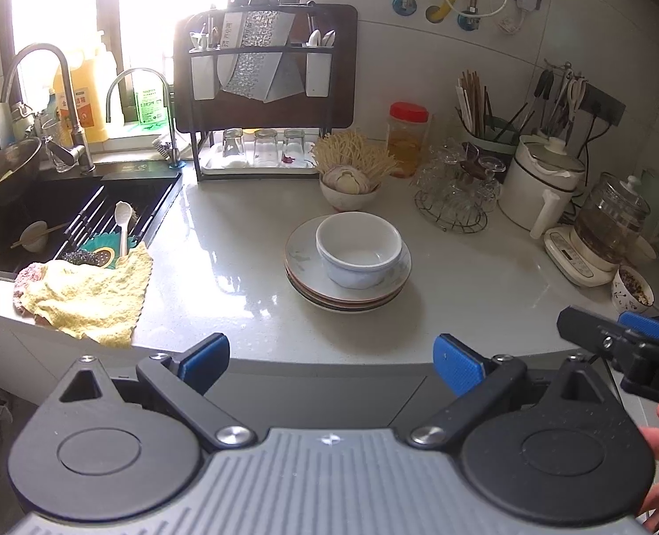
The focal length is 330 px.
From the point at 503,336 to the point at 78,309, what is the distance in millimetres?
659

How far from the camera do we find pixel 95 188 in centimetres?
67.1

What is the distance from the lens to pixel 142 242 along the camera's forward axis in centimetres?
52.7

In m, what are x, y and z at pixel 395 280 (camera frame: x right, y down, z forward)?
(0.091, 0.017, 0.453)

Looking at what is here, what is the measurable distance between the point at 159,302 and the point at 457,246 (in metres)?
0.532

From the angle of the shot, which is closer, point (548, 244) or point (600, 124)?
point (548, 244)

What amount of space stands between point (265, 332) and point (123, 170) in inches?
24.87

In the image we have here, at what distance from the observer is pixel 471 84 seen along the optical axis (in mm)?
613

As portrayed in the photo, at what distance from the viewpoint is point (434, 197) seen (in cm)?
61.8

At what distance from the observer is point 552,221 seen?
0.628 meters

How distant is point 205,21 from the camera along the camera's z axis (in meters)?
0.461

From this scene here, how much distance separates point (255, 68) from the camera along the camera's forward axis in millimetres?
534

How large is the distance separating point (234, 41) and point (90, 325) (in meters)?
0.543

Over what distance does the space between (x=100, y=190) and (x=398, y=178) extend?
0.742m

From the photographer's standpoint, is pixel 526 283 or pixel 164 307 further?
pixel 526 283

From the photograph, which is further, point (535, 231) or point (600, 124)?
point (600, 124)

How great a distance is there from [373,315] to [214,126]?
0.549 meters

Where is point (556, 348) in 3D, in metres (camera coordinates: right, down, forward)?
(0.376, 0.137, 0.442)

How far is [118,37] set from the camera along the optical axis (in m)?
0.632

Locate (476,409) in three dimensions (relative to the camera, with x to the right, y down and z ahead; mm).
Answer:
(35, 34, 69)

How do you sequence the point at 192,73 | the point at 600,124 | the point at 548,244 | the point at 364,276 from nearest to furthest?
the point at 364,276 < the point at 192,73 < the point at 548,244 < the point at 600,124

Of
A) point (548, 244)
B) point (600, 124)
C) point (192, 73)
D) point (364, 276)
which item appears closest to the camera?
point (364, 276)

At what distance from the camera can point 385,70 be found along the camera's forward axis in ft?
2.203
